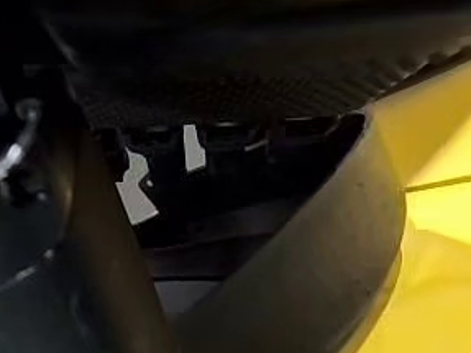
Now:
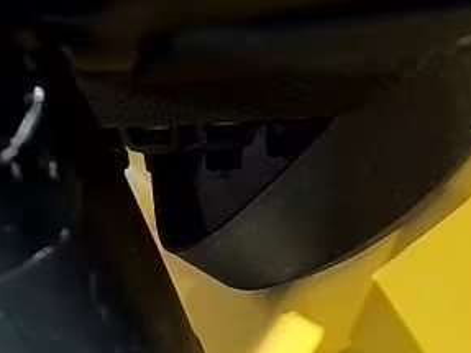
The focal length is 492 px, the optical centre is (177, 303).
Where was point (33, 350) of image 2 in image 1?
on the gripper
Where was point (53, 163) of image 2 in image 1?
on the gripper
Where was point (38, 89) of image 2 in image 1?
on the gripper
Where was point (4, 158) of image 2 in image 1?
on the gripper
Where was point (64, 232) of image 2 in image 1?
on the gripper
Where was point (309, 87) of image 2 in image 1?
on the gripper
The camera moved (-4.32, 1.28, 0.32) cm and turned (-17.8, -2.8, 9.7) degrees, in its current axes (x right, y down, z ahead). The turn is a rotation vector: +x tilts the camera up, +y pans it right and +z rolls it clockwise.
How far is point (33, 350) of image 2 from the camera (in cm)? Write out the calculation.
In image 1: it moves with the camera, so can't triangulate
Depth by eye ~ 5.7 cm
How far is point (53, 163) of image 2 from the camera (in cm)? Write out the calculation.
In image 1: it moves with the camera, so can't triangulate
Depth by eye ~ 5.1 cm
